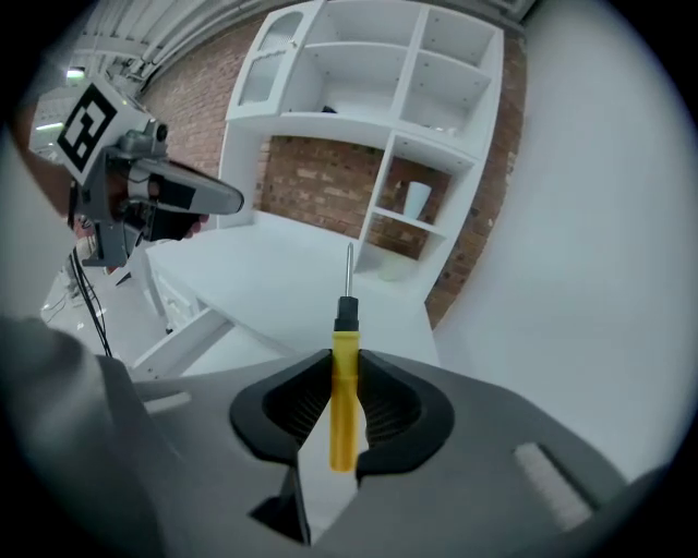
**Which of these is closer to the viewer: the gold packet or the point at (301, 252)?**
Not in view.

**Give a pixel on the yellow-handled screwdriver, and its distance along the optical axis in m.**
(344, 383), 0.086 m

